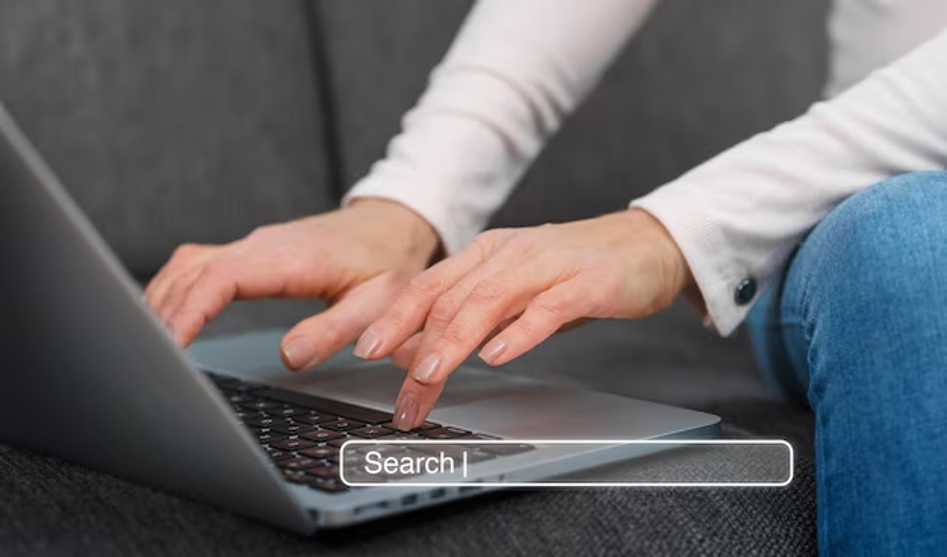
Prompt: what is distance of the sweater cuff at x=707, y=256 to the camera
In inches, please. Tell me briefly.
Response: 39.7 inches.

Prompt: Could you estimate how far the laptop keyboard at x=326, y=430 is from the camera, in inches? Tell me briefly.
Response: The laptop keyboard at x=326, y=430 sits about 34.7 inches away.

